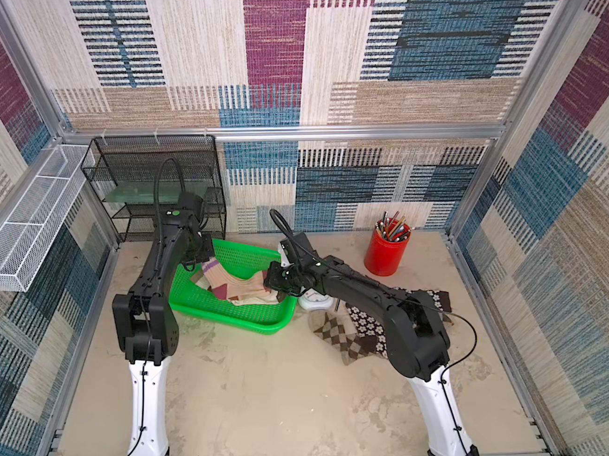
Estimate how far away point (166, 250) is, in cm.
68.0
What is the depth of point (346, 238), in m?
1.23
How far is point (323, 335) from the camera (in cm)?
96.8
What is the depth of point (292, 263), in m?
0.83
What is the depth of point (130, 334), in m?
0.62
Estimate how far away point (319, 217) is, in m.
1.22
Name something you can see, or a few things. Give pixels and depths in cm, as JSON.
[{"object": "red pencil cup", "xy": [385, 247], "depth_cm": 101.0}]
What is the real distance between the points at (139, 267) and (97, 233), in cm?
18.3
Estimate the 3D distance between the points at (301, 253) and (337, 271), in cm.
12.0
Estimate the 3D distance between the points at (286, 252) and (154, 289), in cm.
32.3
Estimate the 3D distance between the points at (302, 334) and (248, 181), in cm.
49.6
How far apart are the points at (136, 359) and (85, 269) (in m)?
0.58
